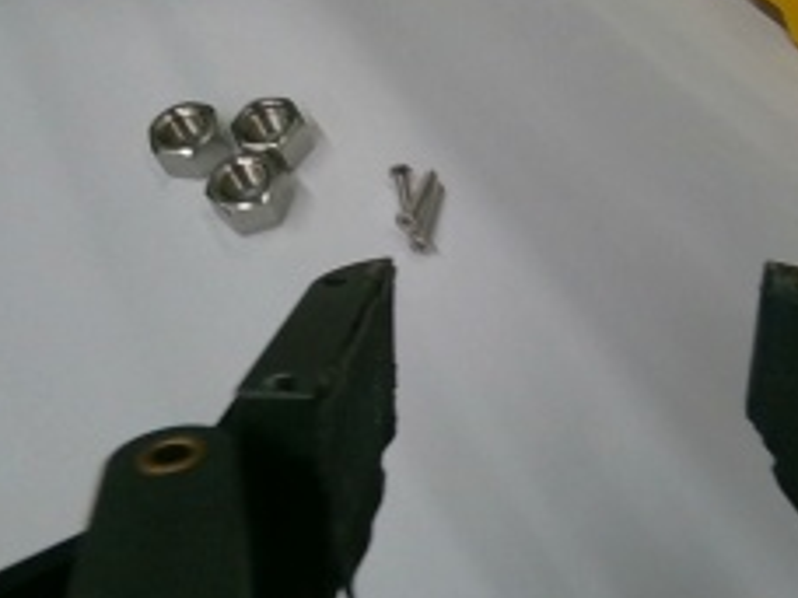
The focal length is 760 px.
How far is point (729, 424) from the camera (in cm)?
18.2
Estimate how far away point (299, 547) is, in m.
0.072
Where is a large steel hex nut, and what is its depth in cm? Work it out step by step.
Location: (271, 127)
Edges: (240, 114), (311, 142)
Apparent size = √((311 - 240)² + (142 - 114)²) = 76 px
Actual size ≈ 2.4 cm
Distance = focal length · actual size / apparent size = 760 · 2.4 / 76 = 24.0 cm
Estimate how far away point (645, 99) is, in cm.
24.0
